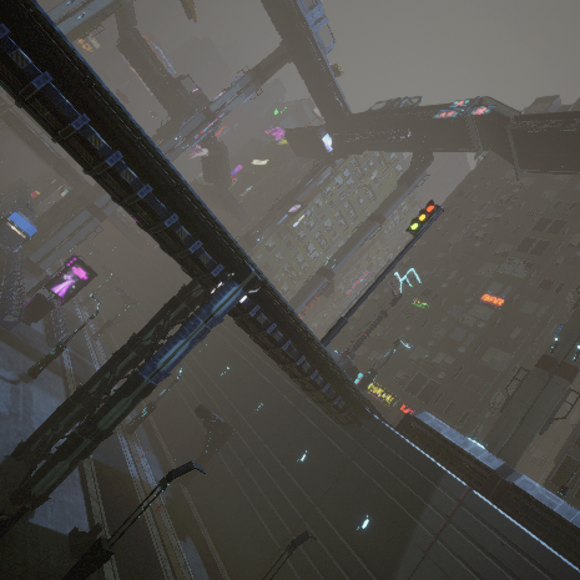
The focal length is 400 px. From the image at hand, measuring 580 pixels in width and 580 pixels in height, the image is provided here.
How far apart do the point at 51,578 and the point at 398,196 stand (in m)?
43.6

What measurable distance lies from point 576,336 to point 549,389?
4584 mm

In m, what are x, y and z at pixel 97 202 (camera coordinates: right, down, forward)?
(-21.85, -10.00, 46.48)

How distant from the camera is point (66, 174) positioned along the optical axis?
5967 centimetres

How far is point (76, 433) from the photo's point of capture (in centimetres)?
1521

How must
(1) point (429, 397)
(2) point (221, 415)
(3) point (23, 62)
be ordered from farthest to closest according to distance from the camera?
(1) point (429, 397) > (2) point (221, 415) > (3) point (23, 62)

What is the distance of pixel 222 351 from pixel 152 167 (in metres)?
25.5

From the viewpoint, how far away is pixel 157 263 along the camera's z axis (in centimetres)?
6018

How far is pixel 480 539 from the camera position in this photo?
56.4 feet

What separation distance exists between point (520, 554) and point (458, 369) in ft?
62.6

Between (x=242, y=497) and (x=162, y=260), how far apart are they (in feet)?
138

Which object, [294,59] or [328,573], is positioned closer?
[328,573]

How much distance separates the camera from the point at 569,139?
30.2 m

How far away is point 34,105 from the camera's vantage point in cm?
1220

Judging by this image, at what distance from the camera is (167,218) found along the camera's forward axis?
14512 mm

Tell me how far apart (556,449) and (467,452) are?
34.6 m

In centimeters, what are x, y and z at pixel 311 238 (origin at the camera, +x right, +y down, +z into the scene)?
(424, -998, 7740)

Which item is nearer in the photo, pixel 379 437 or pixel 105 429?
pixel 105 429

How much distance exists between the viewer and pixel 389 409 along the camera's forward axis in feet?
120

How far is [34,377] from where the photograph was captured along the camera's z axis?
79.1ft

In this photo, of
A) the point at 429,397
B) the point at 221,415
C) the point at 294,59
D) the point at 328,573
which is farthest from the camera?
the point at 294,59

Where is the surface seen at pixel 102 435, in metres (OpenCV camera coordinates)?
(-7.09, 5.55, 15.59)

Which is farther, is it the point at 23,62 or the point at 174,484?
the point at 174,484
